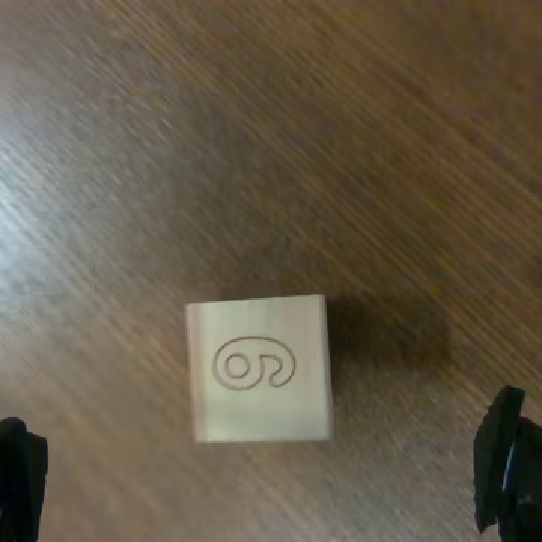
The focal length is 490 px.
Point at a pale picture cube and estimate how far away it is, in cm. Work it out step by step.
Location: (256, 337)
Endpoints: (254, 300), (264, 440)
Span in pixels = √((264 - 254)² + (440 - 300)²) = 140 px
Real span ≈ 3.0 cm
Distance from the camera = focal length × real span / span in pixels = 490 × 3.0 / 140 = 10.5 cm
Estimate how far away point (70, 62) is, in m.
0.155
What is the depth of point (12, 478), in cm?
8.2
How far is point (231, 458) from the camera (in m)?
0.136
